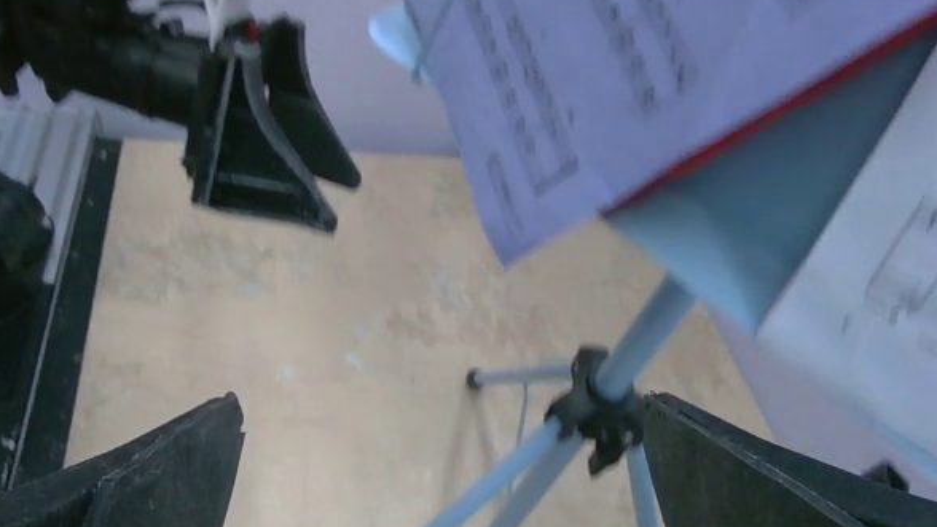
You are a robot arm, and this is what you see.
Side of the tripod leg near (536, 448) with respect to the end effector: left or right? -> Right.
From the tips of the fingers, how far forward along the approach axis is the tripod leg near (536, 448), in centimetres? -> 12.7cm.
